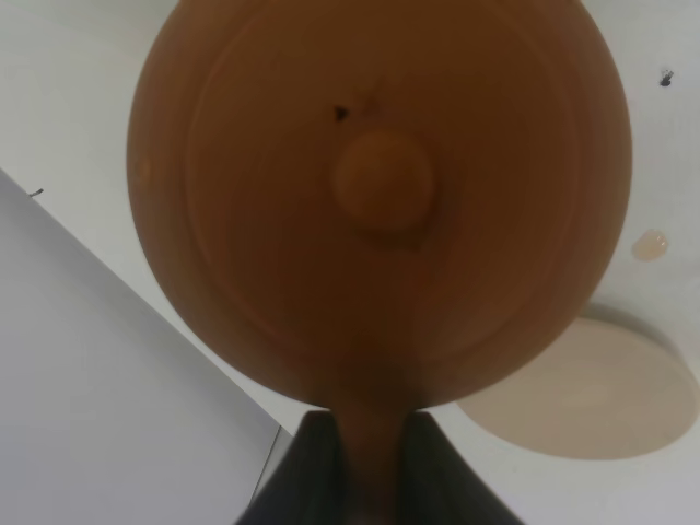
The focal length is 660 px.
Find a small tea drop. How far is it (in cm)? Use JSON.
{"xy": [652, 245], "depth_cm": 22.4}
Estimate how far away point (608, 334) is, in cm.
24.7
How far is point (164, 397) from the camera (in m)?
0.333
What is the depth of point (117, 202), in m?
0.280
